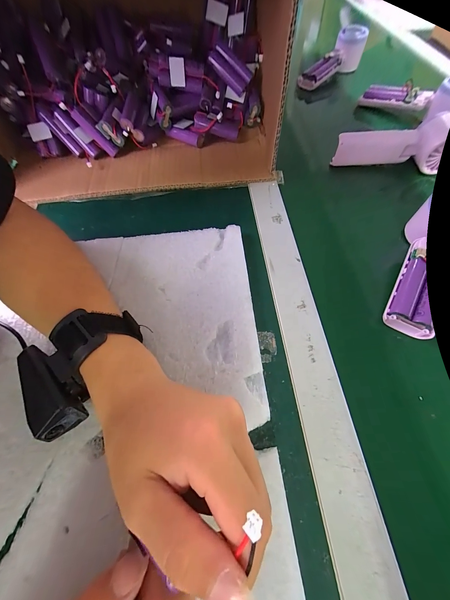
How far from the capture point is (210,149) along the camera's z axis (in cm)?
37.1

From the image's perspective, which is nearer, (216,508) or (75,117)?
(216,508)

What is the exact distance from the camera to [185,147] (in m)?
0.378

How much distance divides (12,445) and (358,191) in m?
0.520

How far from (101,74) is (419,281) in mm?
484

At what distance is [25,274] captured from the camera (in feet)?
0.631

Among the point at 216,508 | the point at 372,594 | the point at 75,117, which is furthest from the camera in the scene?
the point at 75,117

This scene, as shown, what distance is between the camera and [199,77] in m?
0.356

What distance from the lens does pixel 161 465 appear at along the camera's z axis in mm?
105

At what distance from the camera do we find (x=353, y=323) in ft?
1.737

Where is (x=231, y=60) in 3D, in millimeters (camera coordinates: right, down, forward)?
(10, -373, 365)

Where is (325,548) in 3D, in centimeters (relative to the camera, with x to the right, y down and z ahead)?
(6.8, 16.7, 15.7)

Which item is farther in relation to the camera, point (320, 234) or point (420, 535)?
point (420, 535)

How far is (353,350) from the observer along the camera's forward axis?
0.548 m

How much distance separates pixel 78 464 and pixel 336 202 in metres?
0.483

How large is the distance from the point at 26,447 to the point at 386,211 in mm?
543

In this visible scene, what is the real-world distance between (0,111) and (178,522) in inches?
20.19

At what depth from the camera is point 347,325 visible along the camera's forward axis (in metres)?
0.537

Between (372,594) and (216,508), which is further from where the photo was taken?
(372,594)

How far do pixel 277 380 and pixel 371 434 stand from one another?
0.469 m

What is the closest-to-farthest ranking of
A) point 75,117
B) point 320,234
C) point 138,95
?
point 75,117
point 138,95
point 320,234

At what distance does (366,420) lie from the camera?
526 mm

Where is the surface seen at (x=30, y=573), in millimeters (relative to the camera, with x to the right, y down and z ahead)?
(-124, 174, 149)
